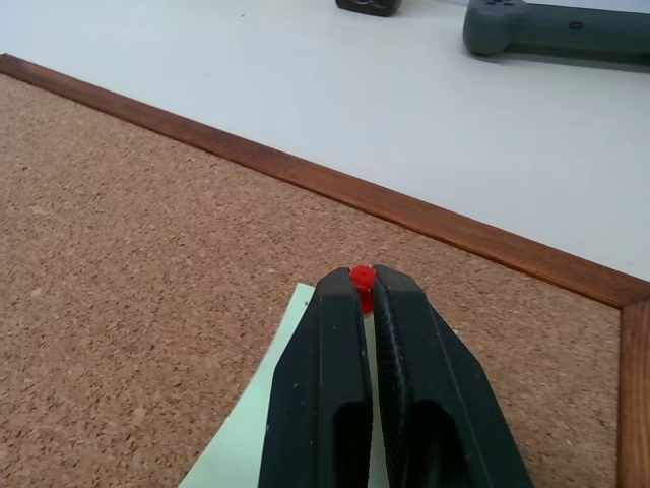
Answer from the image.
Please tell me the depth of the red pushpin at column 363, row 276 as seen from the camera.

9.8 centimeters

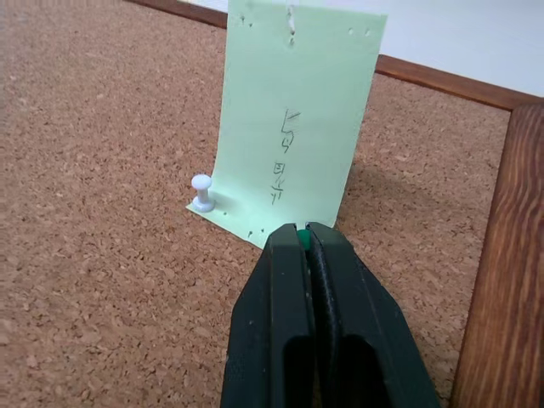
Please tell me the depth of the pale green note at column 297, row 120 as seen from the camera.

10.2 centimeters

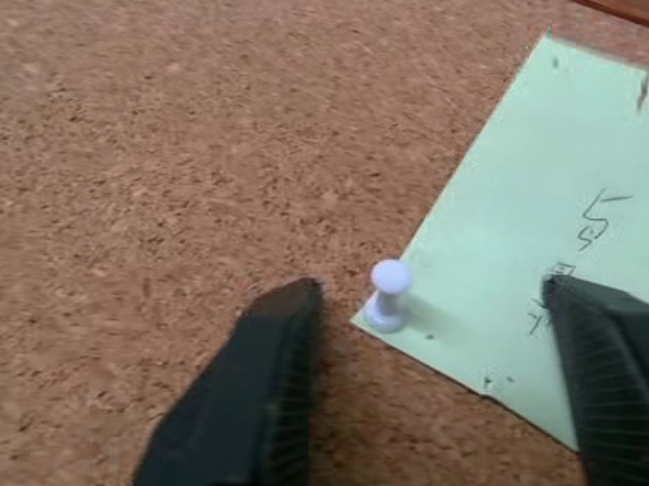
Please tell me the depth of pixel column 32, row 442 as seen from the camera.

9.5 centimeters

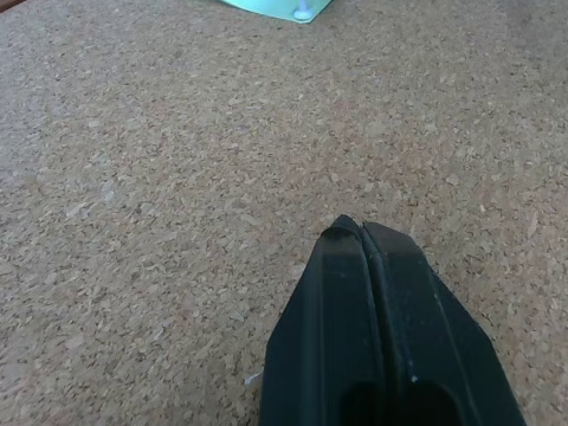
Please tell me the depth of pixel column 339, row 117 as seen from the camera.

14.0 centimeters

